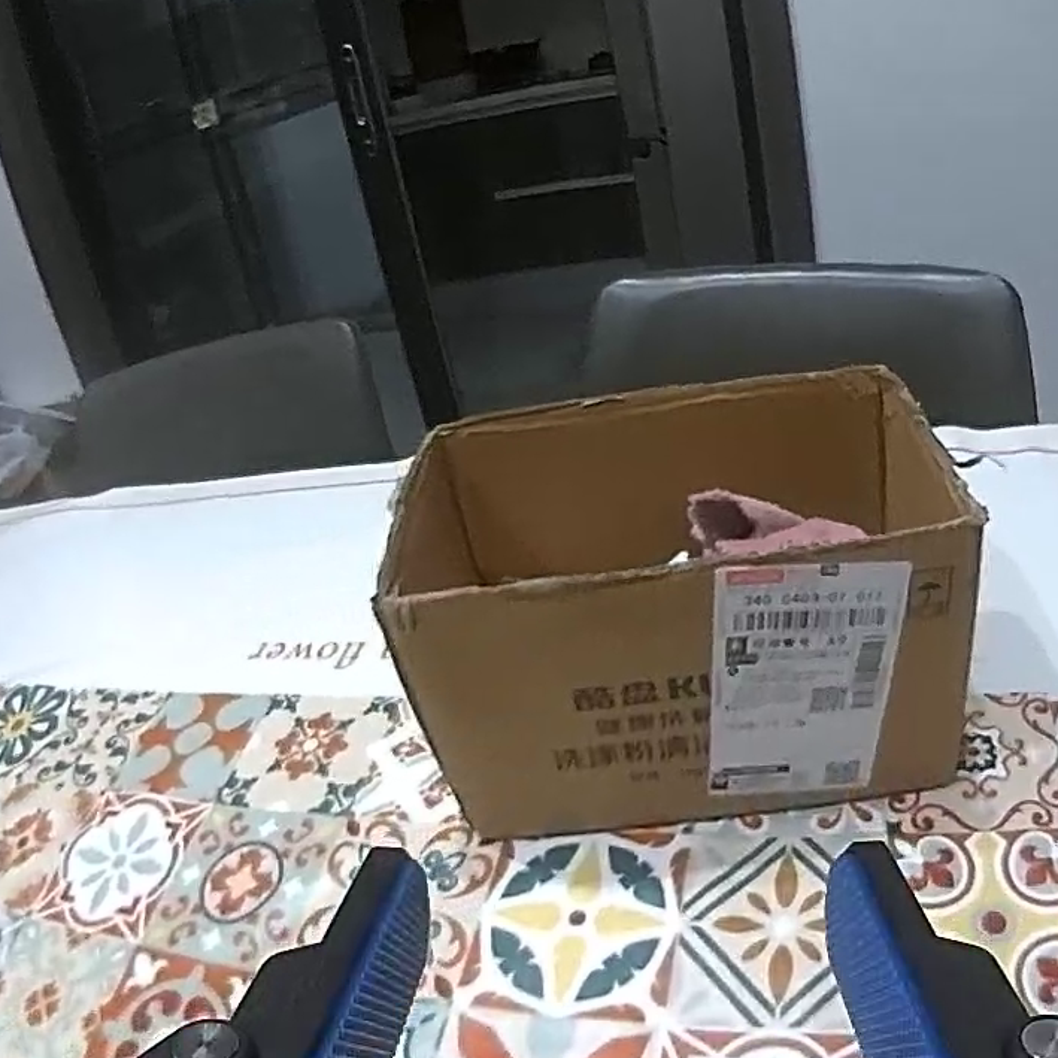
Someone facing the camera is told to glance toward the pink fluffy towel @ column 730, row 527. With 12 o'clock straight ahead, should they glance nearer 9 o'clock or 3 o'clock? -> 9 o'clock
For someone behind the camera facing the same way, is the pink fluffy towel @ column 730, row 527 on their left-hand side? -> no
